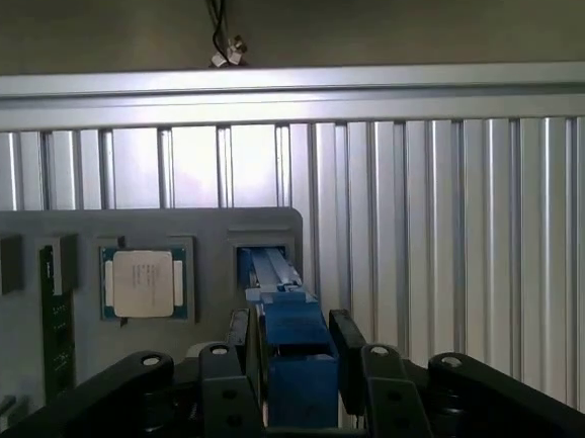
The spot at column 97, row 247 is 1.5 centimeters above the table.
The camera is 26.8 centimeters above the table.
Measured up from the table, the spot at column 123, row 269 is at 2.3 centimeters.
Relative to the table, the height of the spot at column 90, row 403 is 18.5 centimeters.
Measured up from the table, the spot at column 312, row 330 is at 14.9 centimeters.
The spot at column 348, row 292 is 0.0 centimeters above the table.
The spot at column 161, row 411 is 17.1 centimeters above the table.
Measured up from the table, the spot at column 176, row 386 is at 16.9 centimeters.
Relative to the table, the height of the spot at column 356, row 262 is 0.0 centimeters.
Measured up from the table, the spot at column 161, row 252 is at 2.2 centimeters.
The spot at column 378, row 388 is 18.3 centimeters above the table.
